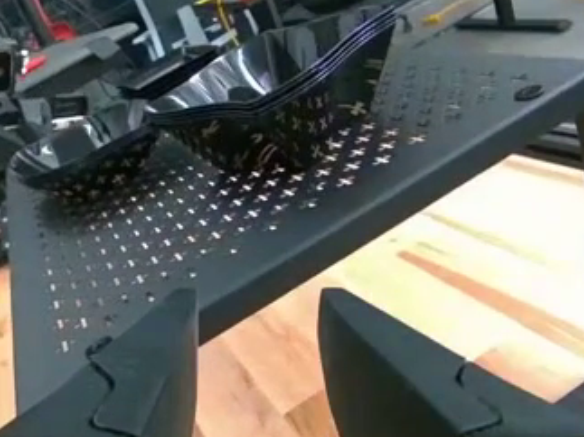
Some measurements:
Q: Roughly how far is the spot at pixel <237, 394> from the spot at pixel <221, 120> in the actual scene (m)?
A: 0.201 m
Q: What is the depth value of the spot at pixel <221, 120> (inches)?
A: 8.9 in
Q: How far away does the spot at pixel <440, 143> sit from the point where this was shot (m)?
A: 0.214 m
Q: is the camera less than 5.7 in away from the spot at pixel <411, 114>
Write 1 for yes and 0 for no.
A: 0
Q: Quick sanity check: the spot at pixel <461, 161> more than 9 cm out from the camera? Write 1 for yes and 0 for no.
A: 1
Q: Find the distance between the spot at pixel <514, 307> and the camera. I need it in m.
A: 0.353 m
